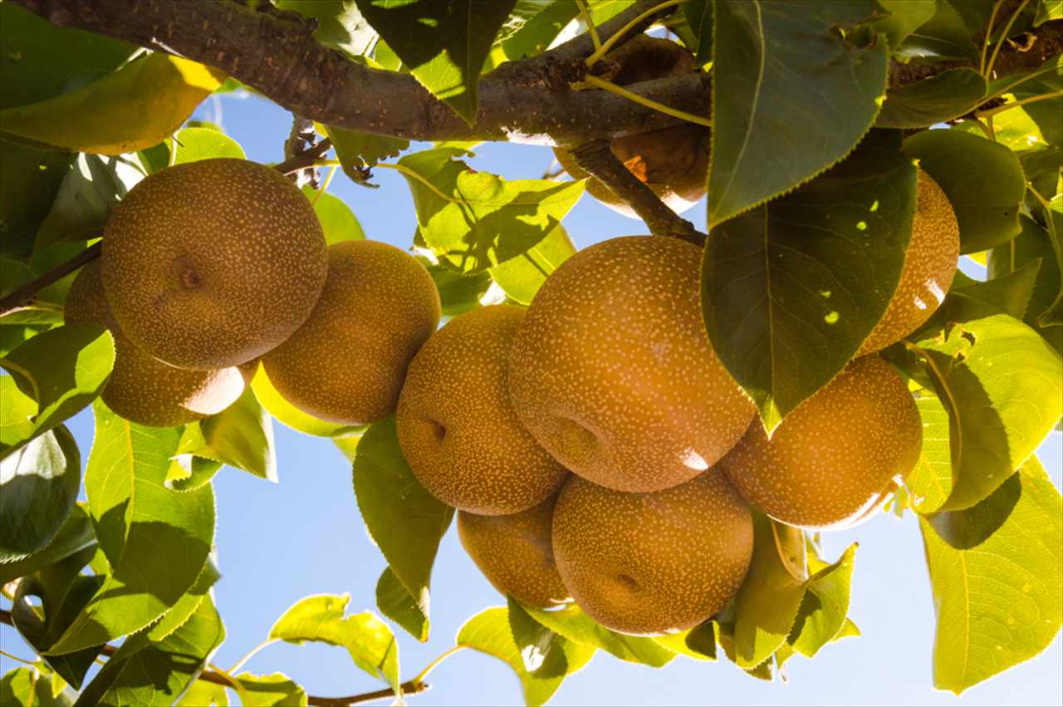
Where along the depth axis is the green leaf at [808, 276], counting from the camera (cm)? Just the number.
45.5
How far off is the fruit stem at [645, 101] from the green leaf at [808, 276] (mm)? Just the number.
84
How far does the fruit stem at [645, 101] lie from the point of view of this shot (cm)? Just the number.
49.3
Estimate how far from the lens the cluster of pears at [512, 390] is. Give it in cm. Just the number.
51.6
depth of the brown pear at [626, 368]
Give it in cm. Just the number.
47.8
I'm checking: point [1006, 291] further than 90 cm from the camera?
no
